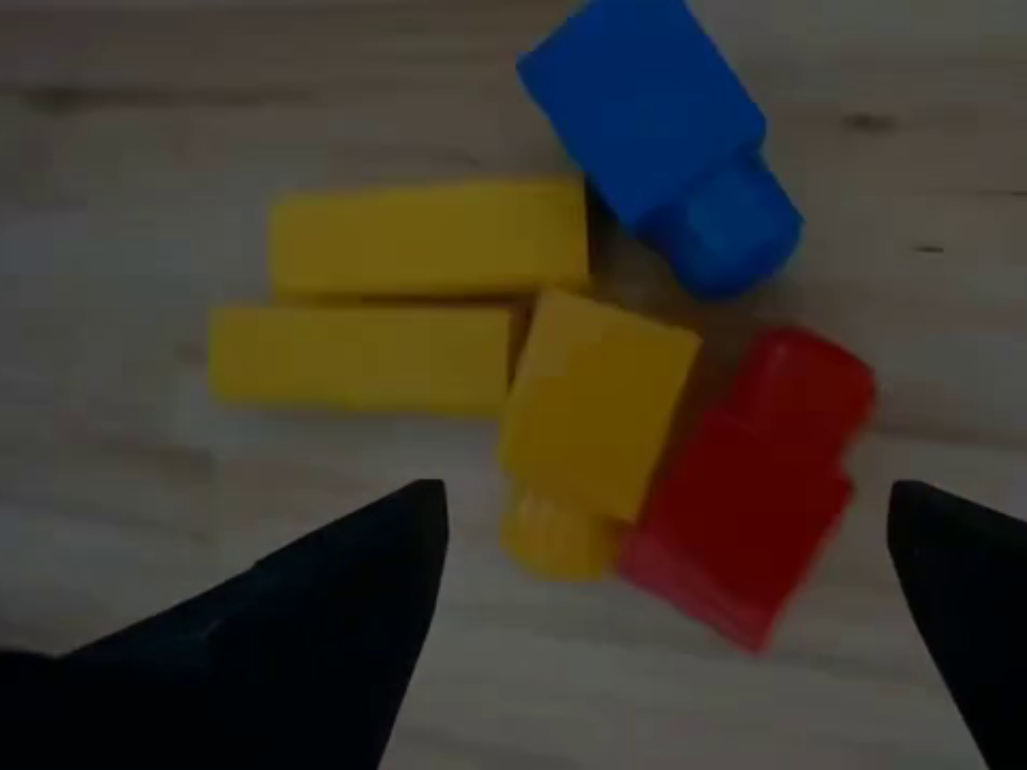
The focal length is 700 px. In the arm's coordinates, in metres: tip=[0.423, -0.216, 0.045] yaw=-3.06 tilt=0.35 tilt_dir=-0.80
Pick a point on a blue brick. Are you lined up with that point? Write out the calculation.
Blue brick: pixel (653, 140)
Where the gripper would land: (690, 475)
Error right in the picture ≈ -0.007 m
Error up in the picture ≈ 0.062 m
Picture right, in the arm's axes = (cos(yaw), sin(yaw)) = (cos(-3.06), sin(-3.06)) = (-0.997, -0.082)
Picture up, in the arm's axes = (-sin(yaw), cos(yaw)) = (0.082, -0.997)
Move = error right · picture right + error up · picture up = -0.007 · (-0.997, -0.082) + 0.062 · (0.082, -0.997) = (0.012, -0.061) m
Goal = tip + move = (0.423, -0.216) + (0.012, -0.061) = (0.435, -0.277) m
Length of the move = √(0.012² + (-0.061)²) = 0.062 m
Lined up (within 0.02 m)? 0.062 ≥ 0.02, so no
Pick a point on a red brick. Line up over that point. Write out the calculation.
Red brick: pixel (749, 482)
Where the gripper would land: (690, 475)
Error right in the picture ≈ 0.011 m
Error up in the picture ≈ -0.001 m
Picture right, in the arm's axes = (cos(yaw), sin(yaw)) = (cos(-3.06), sin(-3.06)) = (-0.997, -0.082)
Picture up, in the arm's axes = (-sin(yaw), cos(yaw)) = (0.082, -0.997)
Move = error right · picture right + error up · picture up = 0.011 · (-0.997, -0.082) + (-0.001) · (0.082, -0.997) = (-0.011, 0.000) m
Goal = tip + move = (0.423, -0.216) + (-0.011, 0.000) = (0.412, -0.216) m
Length of the move = √((-0.011)² + 0.000²) = 0.011 m
Already lined up (within 0.02 m)? 0.011 < 0.02, so yes
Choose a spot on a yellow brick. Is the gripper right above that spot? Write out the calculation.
Yellow brick: pixel (591, 418)
Where the gripper would land: (690, 475)
Error right in the picture ≈ -0.018 m
Error up in the picture ≈ 0.011 m
Picture right, in the arm's axes = (cos(yaw), sin(yaw)) = (cos(-3.06), sin(-3.06)) = (-0.997, -0.082)
Picture up, in the arm's axes = (-sin(yaw), cos(yaw)) = (0.082, -0.997)
Move = error right · picture right + error up · picture up = -0.018 · (-0.997, -0.082) + 0.011 · (0.082, -0.997) = (0.019, -0.009) m
Goal = tip + move = (0.423, -0.216) + (0.019, -0.009) = (0.442, -0.225) m
Length of the move = √(0.019² + (-0.009)²) = 0.021 m
Lined up (within 0.02 m)? 0.021 ≥ 0.02, so no
